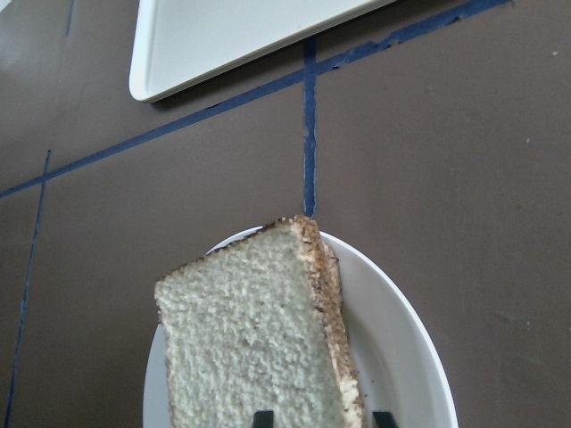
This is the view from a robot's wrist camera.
Which of the spot at pixel <51, 162> and the spot at pixel <196, 284> is at the front, depth-wise? spot at pixel <196, 284>
i need the depth for the spot at pixel <484, 15>
(in cm) Digits only. 22.8
Give me the depth of the spot at pixel <240, 25>. (in cm) Digits only. 34.6
How far from the camera would you say the spot at pixel <97, 183> is, in cm? Digits only. 42.8
The spot at pixel <430, 196> is how far from the camera, in cm? Digits only. 22.4
Tell me how far into the scene the spot at pixel <271, 318> sits, measured from the camera. (in cm) Digits only. 19.8
